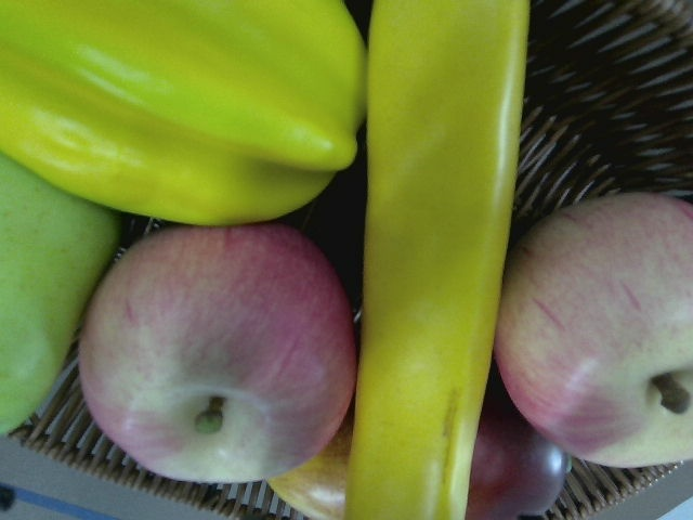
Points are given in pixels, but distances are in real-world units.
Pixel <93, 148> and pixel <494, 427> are 5.8 inches apart.
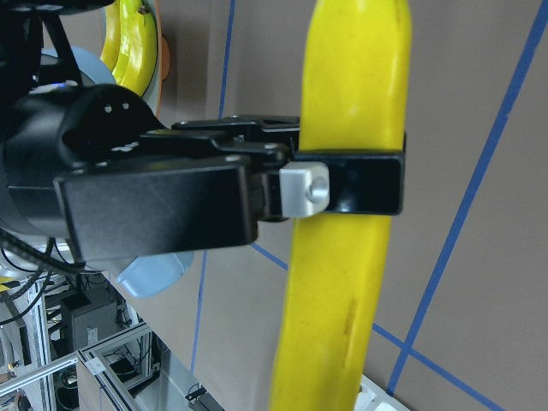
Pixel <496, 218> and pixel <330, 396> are 12.2 inches apart.
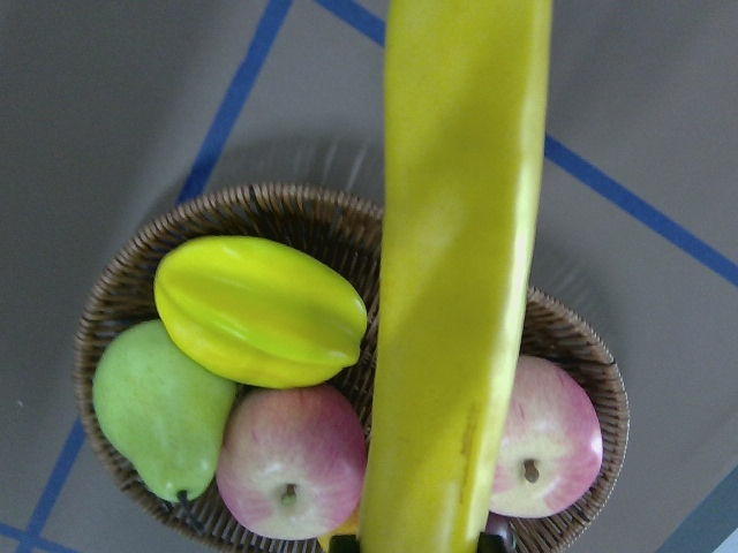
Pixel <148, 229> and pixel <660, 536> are 16.6 inches apart.
